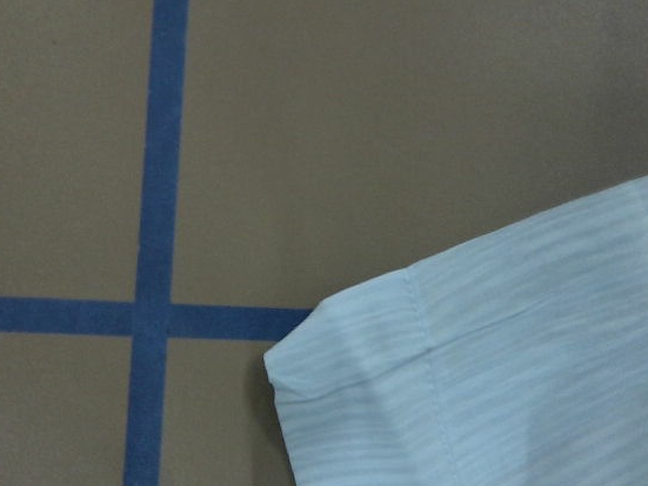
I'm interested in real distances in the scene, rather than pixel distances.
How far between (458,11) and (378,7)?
2.6cm

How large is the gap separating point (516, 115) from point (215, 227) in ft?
0.33

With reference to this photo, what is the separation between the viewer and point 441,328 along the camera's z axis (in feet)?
0.55

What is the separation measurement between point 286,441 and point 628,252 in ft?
0.40

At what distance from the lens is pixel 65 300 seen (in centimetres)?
15.7

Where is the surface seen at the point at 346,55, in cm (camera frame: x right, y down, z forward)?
(0.7, -5.7, 17.0)

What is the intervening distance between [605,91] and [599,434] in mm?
110

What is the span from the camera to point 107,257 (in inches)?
6.24

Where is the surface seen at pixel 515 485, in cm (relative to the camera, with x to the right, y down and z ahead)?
(5.9, 7.4, 16.5)

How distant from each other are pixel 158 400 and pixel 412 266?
3.35 inches

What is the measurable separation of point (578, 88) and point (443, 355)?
0.10m

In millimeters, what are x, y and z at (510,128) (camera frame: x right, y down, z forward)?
(59, -36, 175)

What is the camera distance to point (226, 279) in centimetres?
16.2

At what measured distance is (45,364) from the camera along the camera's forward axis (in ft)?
0.51

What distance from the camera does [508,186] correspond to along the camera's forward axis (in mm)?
174

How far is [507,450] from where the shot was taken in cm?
16.6

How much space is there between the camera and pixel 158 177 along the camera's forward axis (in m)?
0.16

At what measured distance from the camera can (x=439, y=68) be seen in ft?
0.57

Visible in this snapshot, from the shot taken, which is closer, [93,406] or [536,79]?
[93,406]
